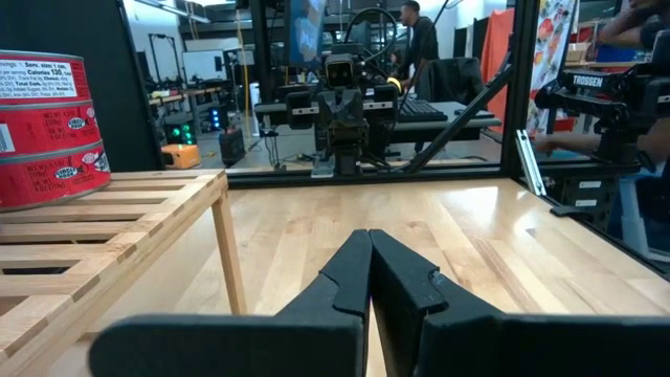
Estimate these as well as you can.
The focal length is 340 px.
pixel (x=519, y=197) distance to camera (m): 0.64
Distance (pixel (x=164, y=70), pixel (x=391, y=328)) (m): 5.43
pixel (x=147, y=104)-pixel (x=164, y=70) closer to camera: pixel (x=147, y=104)
estimated 3D distance, pixel (x=147, y=104) to pixel (x=259, y=194) (m): 1.39
range pixel (x=324, y=284) to pixel (x=519, y=197) (m): 0.67
camera range to pixel (x=324, y=284) (m): 0.07
pixel (x=259, y=194) camera depth (m): 0.73
